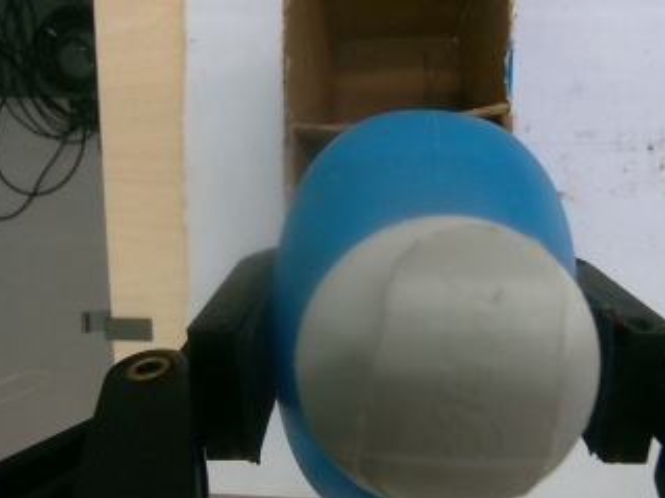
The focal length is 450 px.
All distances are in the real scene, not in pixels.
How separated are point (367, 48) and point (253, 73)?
93mm

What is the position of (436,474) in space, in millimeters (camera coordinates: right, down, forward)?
(14, 30, 60)

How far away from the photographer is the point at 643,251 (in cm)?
33.3

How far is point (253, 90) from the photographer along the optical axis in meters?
0.36

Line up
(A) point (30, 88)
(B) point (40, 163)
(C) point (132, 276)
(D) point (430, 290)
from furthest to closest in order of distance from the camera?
(B) point (40, 163) → (A) point (30, 88) → (C) point (132, 276) → (D) point (430, 290)

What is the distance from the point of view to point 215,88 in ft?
1.20

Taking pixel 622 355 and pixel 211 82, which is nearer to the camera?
pixel 622 355

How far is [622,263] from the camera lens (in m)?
0.34

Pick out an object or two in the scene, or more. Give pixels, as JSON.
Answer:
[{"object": "bottle", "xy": [424, 188]}]

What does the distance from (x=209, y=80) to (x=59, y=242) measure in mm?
922

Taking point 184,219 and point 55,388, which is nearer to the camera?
point 184,219

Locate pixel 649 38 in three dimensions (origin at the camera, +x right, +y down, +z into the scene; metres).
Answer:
(0.238, -0.159, 0.321)

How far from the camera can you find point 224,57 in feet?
1.19

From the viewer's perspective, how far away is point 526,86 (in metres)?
0.33

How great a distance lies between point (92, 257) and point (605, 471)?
1093 millimetres

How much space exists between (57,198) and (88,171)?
0.333ft

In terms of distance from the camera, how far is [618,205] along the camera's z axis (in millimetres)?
333

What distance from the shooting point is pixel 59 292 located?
1.12 metres
